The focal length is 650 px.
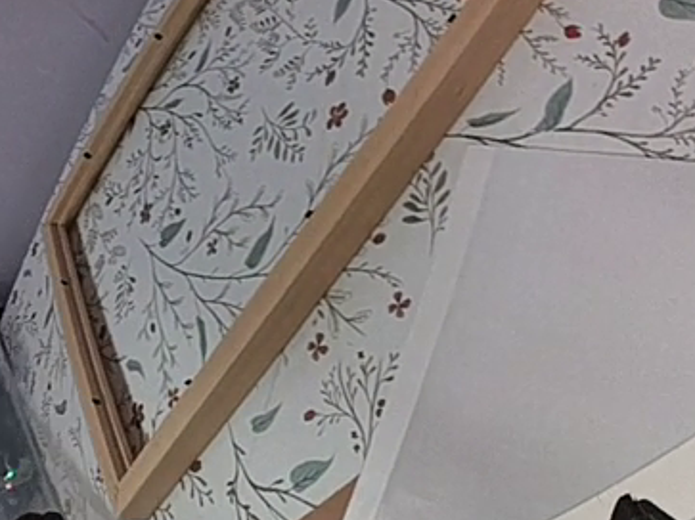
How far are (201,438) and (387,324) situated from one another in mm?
142

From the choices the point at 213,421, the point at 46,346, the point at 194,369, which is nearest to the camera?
the point at 213,421

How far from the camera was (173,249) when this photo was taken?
1.516 ft

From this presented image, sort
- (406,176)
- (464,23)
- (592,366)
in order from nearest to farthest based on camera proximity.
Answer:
(592,366), (464,23), (406,176)

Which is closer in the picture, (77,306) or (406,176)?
(406,176)

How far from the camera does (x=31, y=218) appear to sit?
73.8 centimetres

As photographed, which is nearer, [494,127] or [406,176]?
[494,127]

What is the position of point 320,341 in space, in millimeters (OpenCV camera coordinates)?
(-14, 42, 337)

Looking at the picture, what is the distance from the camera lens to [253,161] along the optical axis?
1.393ft

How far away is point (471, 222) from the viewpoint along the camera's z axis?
0.960 ft

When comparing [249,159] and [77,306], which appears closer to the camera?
[249,159]

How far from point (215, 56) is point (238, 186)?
0.141m

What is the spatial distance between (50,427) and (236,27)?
384 millimetres

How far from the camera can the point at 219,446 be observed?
0.370 meters

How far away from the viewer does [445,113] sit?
1.013 ft

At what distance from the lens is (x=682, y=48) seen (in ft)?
0.785

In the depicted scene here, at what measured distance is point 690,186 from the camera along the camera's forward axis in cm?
22.5

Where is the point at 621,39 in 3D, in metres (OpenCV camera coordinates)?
(0.122, -0.096, 0.261)

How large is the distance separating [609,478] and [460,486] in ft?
0.214

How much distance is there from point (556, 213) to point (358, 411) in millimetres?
130

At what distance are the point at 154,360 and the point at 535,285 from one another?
28.5cm

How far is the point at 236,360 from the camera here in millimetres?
345

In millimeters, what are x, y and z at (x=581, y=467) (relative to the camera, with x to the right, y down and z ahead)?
(87, 78, 227)
